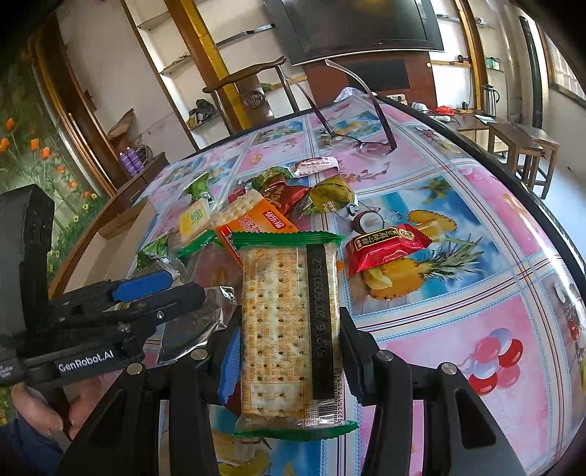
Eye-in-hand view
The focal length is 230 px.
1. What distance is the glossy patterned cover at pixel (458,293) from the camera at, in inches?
Roughly 4.7 in.
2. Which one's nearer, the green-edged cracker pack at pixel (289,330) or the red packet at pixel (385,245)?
The green-edged cracker pack.
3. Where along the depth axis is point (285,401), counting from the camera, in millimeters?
Roughly 81 mm.
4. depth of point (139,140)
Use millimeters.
Roughly 1416 mm.
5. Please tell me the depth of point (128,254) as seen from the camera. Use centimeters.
Roughly 30.3 cm.
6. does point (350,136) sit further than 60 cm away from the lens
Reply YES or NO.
NO.
